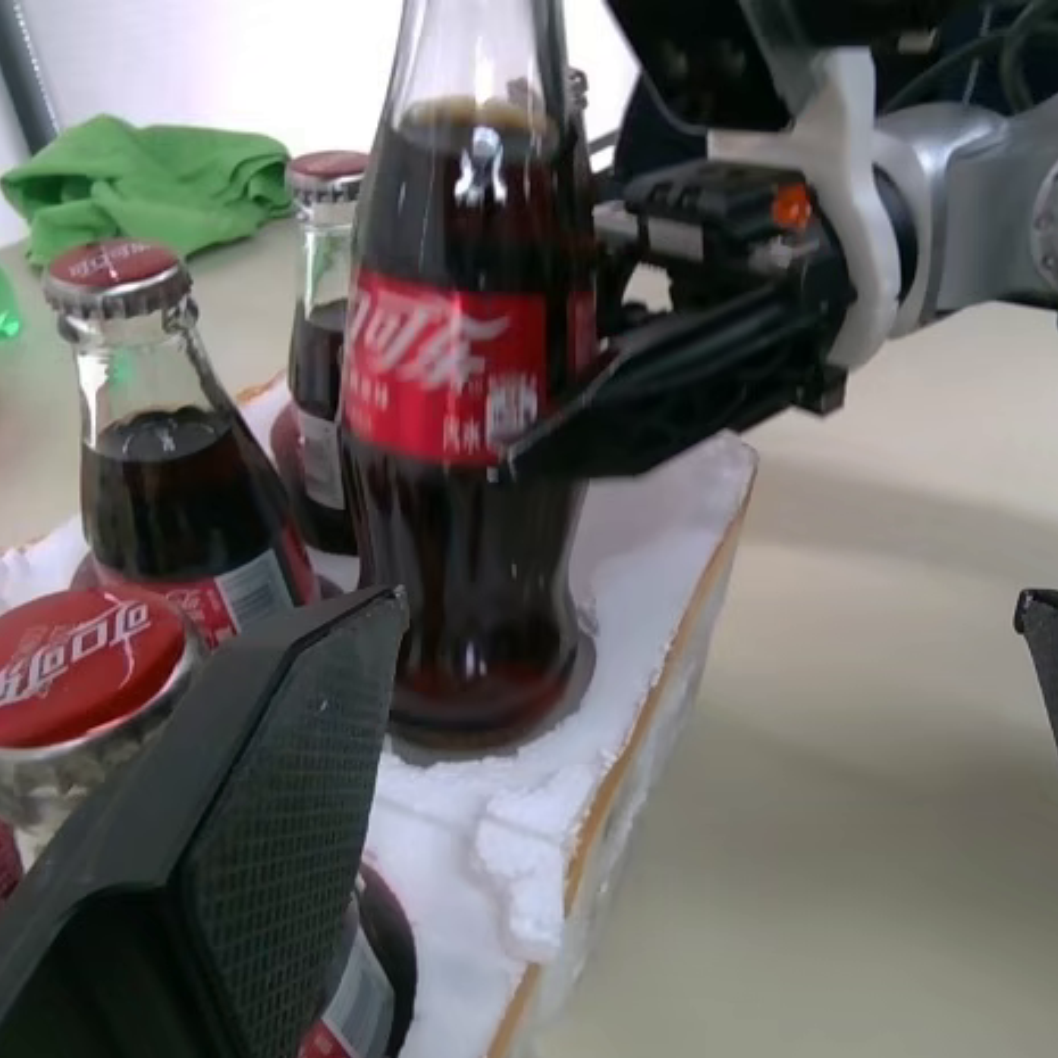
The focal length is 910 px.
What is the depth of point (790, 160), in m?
0.211
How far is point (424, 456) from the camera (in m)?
0.175
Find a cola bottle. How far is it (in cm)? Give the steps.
Location: (474, 324)
Edges: (346, 365), (583, 379)
Apparent size = sqrt((583 - 346)**2 + (379 - 365)**2) = 237 px
True size ~ 4.6 cm
Depth = focal length * true size / apparent size = 910 * 4.6 / 237 = 17.7 cm
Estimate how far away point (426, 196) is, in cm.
15.8
